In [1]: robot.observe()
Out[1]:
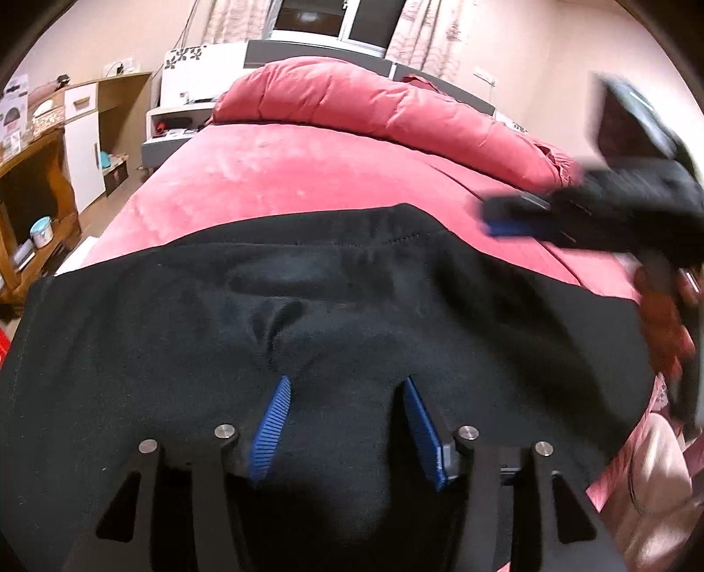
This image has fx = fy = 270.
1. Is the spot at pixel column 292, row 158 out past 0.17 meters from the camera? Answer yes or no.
yes
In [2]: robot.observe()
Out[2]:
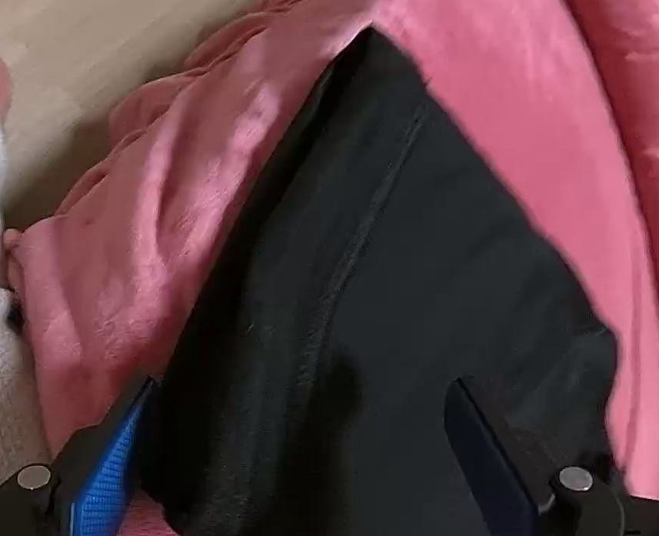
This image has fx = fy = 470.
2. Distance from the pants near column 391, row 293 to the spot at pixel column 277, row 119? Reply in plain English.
Going straight from the spot at pixel column 277, row 119 to the pants near column 391, row 293 covers 0.080 meters.
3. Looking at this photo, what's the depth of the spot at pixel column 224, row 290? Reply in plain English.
Measured from the camera, the spot at pixel column 224, row 290 is 0.130 meters away.
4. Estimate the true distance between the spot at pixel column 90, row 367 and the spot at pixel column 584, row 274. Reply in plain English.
A straight line from the spot at pixel column 90, row 367 to the spot at pixel column 584, row 274 would be 0.403 meters long.
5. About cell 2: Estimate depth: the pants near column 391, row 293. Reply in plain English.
The camera is separated from the pants near column 391, row 293 by 0.167 meters.
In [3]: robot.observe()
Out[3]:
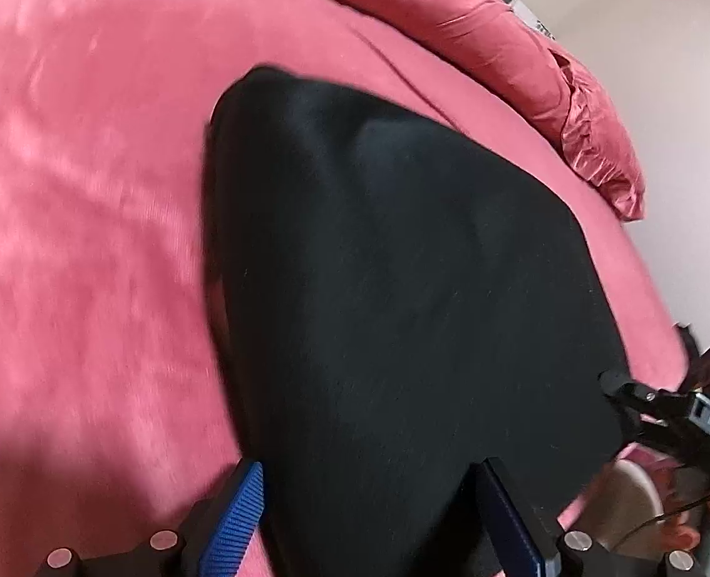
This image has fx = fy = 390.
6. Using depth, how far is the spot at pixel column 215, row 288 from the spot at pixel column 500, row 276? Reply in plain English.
Taking depth into account, the spot at pixel column 215, row 288 and the spot at pixel column 500, row 276 are 0.138 meters apart.
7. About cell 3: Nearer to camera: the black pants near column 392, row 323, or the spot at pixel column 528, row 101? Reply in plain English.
Of the black pants near column 392, row 323 and the spot at pixel column 528, row 101, the shallower in depth is the black pants near column 392, row 323.
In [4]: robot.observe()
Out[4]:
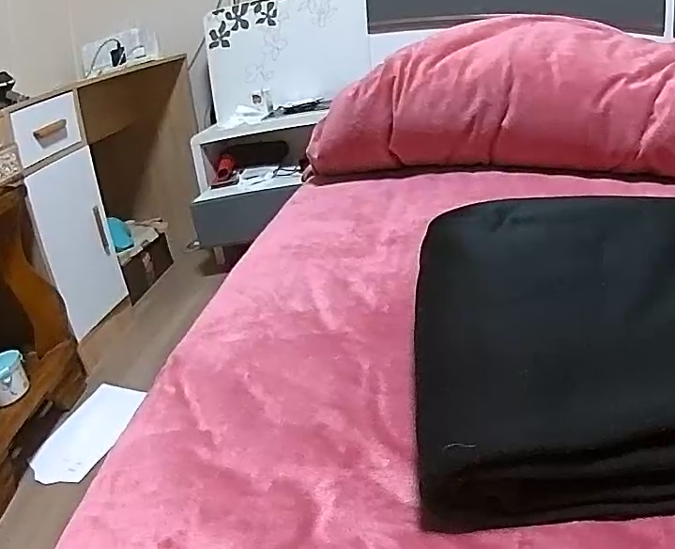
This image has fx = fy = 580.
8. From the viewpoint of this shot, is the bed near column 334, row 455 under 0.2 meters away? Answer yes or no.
no
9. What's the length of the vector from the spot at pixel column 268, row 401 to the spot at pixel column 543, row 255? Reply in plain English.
The Euclidean distance from the spot at pixel column 268, row 401 to the spot at pixel column 543, row 255 measures 0.195 meters.
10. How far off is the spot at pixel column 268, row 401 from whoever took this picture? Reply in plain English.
The spot at pixel column 268, row 401 is at a depth of 0.368 meters.
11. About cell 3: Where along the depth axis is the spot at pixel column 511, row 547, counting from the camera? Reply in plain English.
Along the camera's viewing axis, the spot at pixel column 511, row 547 is 0.074 meters out.
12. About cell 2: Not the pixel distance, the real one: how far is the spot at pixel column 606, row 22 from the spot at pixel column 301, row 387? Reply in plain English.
A straight line from the spot at pixel column 606, row 22 to the spot at pixel column 301, row 387 would be 0.741 meters long.
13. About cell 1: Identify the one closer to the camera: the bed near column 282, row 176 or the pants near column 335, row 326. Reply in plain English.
Comparing how far the bed near column 282, row 176 and the pants near column 335, row 326 are from the camera, the nearer is the pants.
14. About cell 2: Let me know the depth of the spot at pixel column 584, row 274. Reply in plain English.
Looking through the camera, the spot at pixel column 584, row 274 is about 0.390 meters away.
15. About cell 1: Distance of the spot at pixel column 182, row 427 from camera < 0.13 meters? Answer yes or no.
yes
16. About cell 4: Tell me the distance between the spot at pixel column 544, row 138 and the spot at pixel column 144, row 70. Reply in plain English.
As the crow flies, the spot at pixel column 544, row 138 to the spot at pixel column 144, row 70 is 1.706 meters.
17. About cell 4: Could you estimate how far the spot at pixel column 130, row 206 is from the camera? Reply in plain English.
The spot at pixel column 130, row 206 appears at a camera distance of 2.285 meters.
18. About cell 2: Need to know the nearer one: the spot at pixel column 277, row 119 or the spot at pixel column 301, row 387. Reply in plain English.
For the spot at pixel column 277, row 119 versus the spot at pixel column 301, row 387, closer to the camera is the spot at pixel column 301, row 387.
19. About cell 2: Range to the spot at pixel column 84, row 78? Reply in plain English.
Looking through the camera, the spot at pixel column 84, row 78 is about 0.547 meters away.
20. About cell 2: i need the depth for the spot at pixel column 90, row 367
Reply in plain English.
As far as I can tell, the spot at pixel column 90, row 367 is 0.129 meters from the camera.
